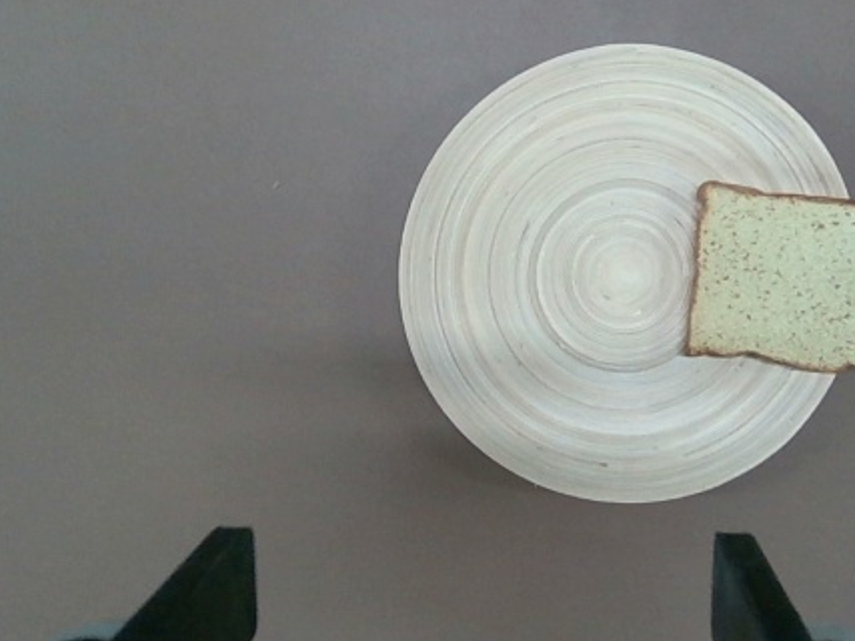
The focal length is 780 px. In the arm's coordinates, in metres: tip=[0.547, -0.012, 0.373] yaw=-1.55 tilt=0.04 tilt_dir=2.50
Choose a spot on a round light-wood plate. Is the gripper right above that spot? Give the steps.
Round light-wood plate: pixel (573, 285)
Spot straight below the gripper: (534, 282)
Error right in the image ≈ 0.027 m
Error up in the image ≈ -0.004 m
Image right, in the arm's axes = (cos(yaw), sin(yaw)) = (cos(-1.55), sin(-1.55)) = (0.021, -1.000)
Image up, in the arm's axes = (-sin(yaw), cos(yaw)) = (1.000, 0.021)
Move = error right × image right + error up × image up = 0.027 × (0.021, -1.000) + (-0.004) × (1.000, 0.021) = (-0.003, -0.027) m
Goal = tip + move = (0.547, -0.012) + (-0.003, -0.027) = (0.544, -0.039) m
Distance to move = √((-0.003)² + (-0.027)²) = 0.027 m
Lined up (within 0.02 m)? 0.027 ≥ 0.02, so no
